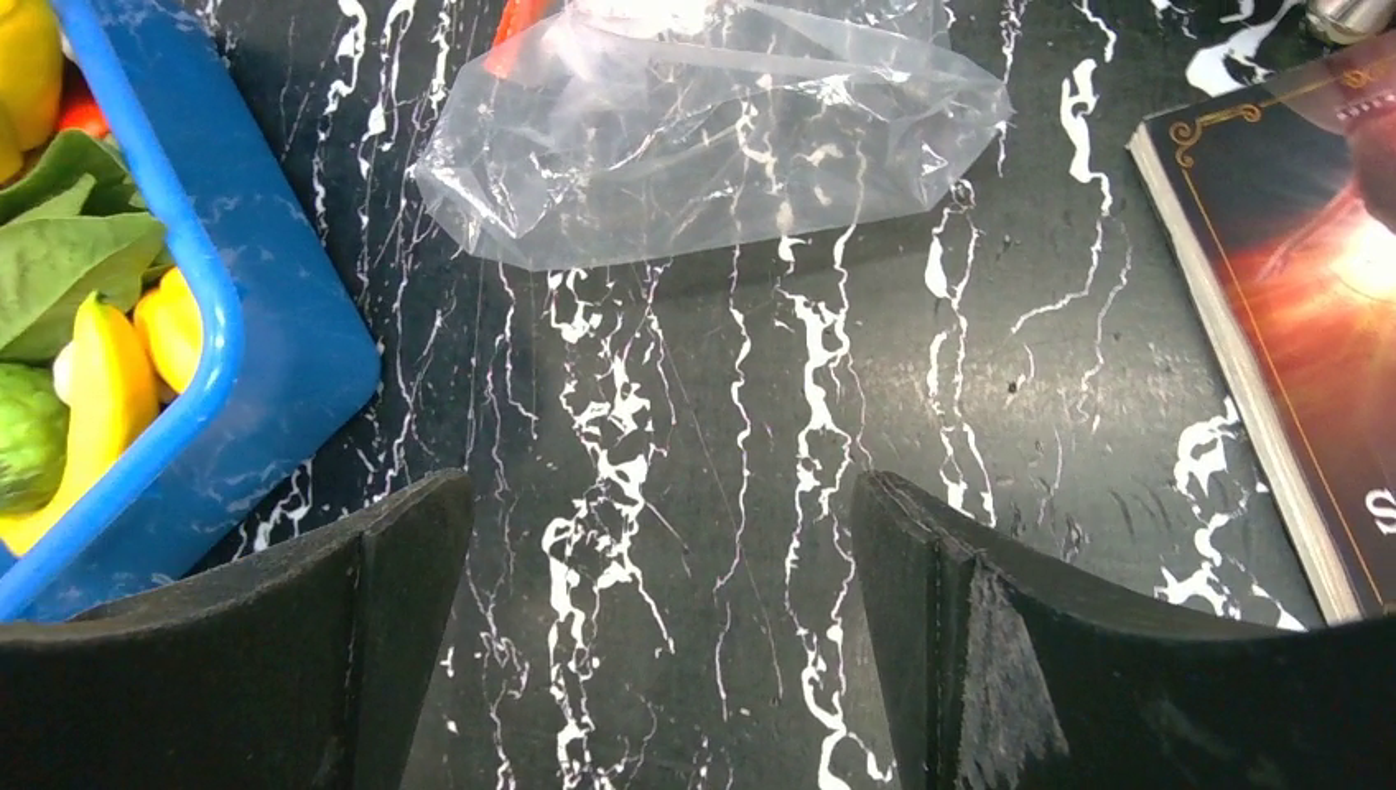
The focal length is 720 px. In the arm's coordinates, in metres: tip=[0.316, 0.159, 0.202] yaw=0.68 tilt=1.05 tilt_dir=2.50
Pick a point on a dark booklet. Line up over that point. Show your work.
Dark booklet: pixel (1266, 163)
Spot straight below the gripper: (835, 485)
Offset right in the image ~ 0.166 m
Offset up in the image ~ 0.116 m
Image right, in the arm's axes = (cos(yaw), sin(yaw)) = (cos(0.68), sin(0.68)) = (0.778, 0.629)
Image up, in the arm's axes = (-sin(yaw), cos(yaw)) = (-0.629, 0.778)
Move = offset right * image right + offset up * image up = 0.166 * (0.778, 0.629) + 0.116 * (-0.629, 0.778) = (0.056, 0.195) m
Goal = tip + move = (0.316, 0.159) + (0.056, 0.195) = (0.372, 0.354) m
Length of the move = sqrt(0.056**2 + 0.195**2) = 0.203 m
Lined up already (within 0.02 m)? 0.203 >= 0.02, so no
